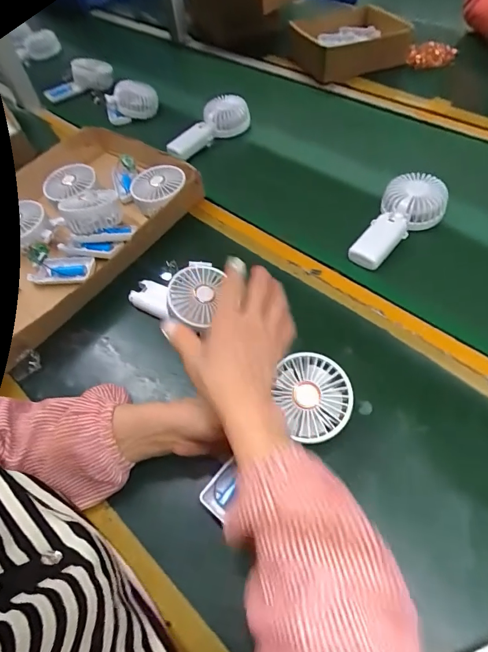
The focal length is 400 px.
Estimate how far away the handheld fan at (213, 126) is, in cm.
76.8
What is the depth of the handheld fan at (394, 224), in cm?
57.1
